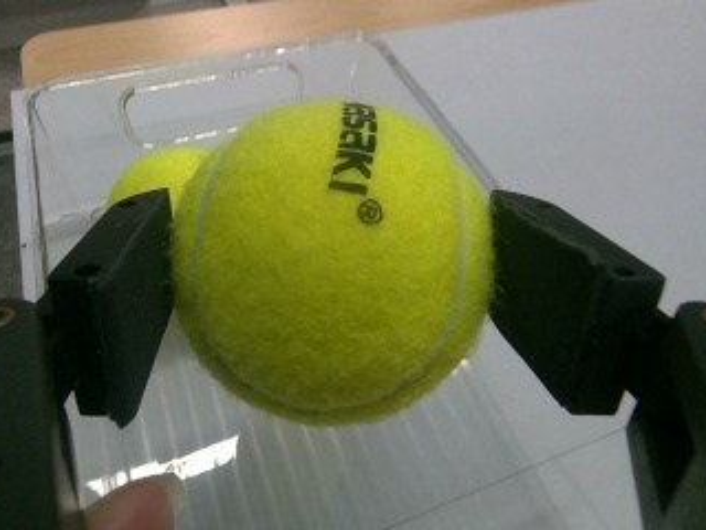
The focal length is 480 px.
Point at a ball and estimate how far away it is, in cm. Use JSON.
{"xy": [332, 259], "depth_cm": 8.6}
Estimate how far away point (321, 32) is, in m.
0.40
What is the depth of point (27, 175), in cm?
18.4
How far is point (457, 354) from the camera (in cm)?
9.6
